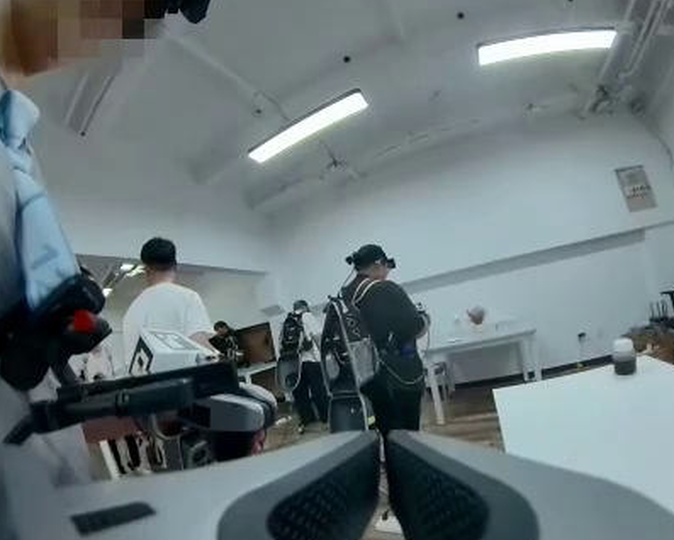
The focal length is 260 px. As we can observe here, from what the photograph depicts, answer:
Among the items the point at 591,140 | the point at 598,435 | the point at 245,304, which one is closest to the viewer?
the point at 598,435

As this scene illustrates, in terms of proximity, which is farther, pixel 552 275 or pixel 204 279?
pixel 204 279

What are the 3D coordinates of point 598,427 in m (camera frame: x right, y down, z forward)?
(0.555, 0.327, 0.307)

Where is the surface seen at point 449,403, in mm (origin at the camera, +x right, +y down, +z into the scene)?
(1194, 1446, 2349)

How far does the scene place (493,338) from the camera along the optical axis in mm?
1825

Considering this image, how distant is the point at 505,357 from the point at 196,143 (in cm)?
444.8

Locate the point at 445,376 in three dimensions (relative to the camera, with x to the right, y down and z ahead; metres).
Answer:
(1.315, 1.295, 2.751)

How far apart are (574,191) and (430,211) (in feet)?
5.84

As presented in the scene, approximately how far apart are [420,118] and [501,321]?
8.388 ft

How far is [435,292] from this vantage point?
9.770 ft

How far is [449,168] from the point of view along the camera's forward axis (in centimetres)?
293.7

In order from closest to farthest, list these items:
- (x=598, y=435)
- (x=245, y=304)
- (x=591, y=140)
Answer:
(x=598, y=435)
(x=591, y=140)
(x=245, y=304)

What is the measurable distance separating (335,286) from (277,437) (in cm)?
207.2

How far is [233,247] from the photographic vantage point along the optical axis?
3.48 metres

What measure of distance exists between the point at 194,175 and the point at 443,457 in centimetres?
387.1

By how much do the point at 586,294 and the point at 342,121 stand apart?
344.6cm

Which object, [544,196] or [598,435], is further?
[544,196]

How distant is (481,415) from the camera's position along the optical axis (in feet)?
6.17

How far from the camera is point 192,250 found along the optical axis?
2942 millimetres

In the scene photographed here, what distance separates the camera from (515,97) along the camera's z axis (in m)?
2.17

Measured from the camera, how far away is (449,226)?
290.2cm

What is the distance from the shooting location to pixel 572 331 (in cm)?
208.6

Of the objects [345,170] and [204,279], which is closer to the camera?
[345,170]
